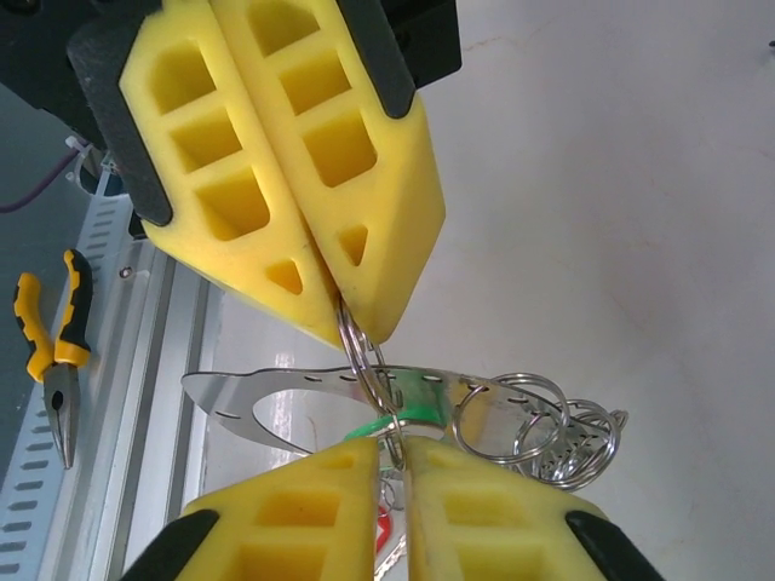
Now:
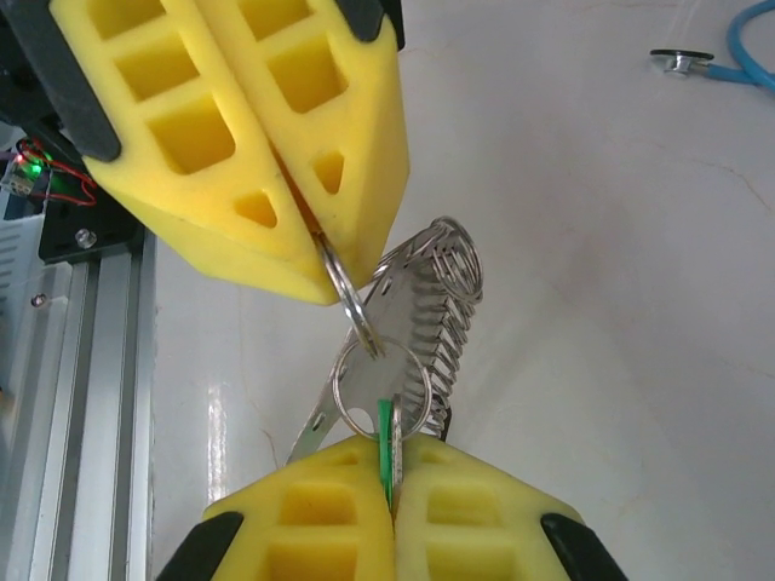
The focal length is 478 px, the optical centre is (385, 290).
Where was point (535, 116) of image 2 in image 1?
[622, 116]
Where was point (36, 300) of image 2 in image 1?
[124, 272]
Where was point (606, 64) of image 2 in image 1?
[714, 58]
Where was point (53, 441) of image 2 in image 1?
[128, 401]
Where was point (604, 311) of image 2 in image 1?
[671, 337]
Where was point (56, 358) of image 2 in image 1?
[136, 326]
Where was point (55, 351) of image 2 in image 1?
[135, 320]
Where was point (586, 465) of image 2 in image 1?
[628, 498]
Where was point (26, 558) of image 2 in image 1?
[100, 499]
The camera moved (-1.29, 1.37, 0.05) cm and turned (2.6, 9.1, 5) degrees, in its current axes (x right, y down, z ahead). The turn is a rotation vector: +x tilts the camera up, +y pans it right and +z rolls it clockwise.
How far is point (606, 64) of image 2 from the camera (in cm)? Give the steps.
In image 1: (714, 58)
Lens distortion: small
With the camera's turn undone = (714, 58) rotated by (-2.6, -9.1, -5) degrees = (590, 81)
Disparity in y = 81 - 64 = 17 px
Pixels from centre = 81 - 290 = -209 px
Depth = (focal length × move down - pixels from centre × move ahead) / disparity = (478 × 1.37 - (-209) × 0.05) / 17 = (654.86 - (-10.45)) / 17 = 665.31 / 17 = 39.1 cm
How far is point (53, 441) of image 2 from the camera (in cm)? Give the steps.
In image 1: (128, 401)
Lens distortion: small
With the camera's turn undone = (128, 401) rotated by (-2.6, -9.1, -5) degrees = (29, 466)
Disparity in y = 466 - 441 = 25 px
Pixels from centre = 466 - 290 = 176 px
Depth = (focal length × move down - pixels from centre × move ahead) / disparity = (478 × 1.37 - 176 × 0.05) / 25 = (654.86 - 8.8) / 25 = 646.06 / 25 = 25.8 cm
